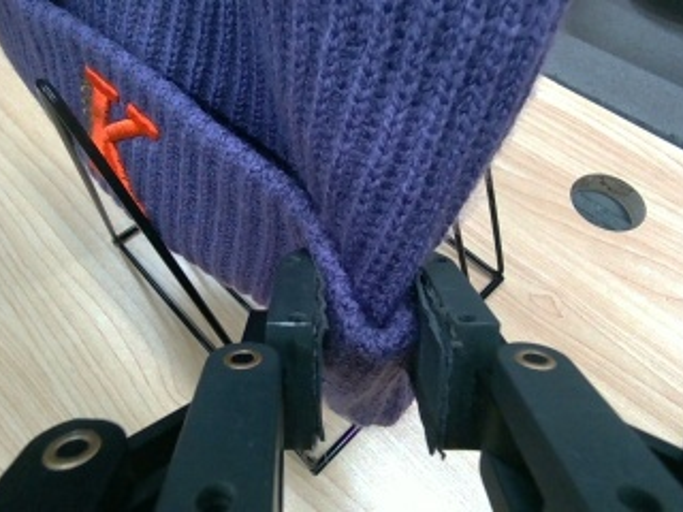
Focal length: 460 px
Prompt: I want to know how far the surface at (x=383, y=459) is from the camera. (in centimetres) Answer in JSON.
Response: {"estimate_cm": 23}

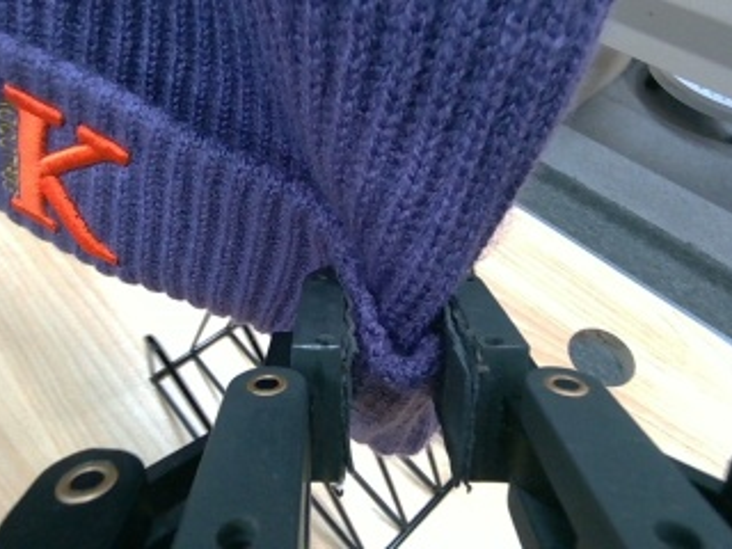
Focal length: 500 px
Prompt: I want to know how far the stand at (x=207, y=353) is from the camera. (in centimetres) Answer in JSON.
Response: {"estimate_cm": 36}

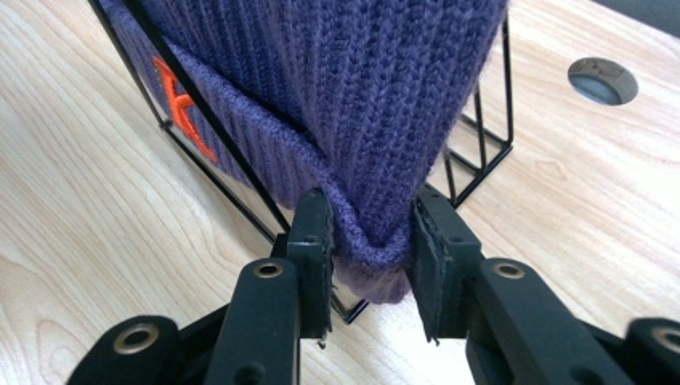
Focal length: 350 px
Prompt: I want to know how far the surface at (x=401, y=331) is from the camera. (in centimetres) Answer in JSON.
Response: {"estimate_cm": 18}

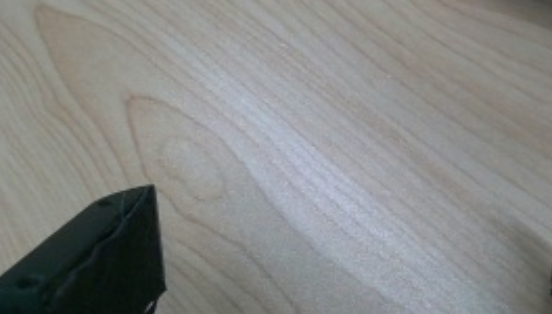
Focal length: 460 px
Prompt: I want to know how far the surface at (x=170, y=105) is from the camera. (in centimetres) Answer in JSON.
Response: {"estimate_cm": 14}

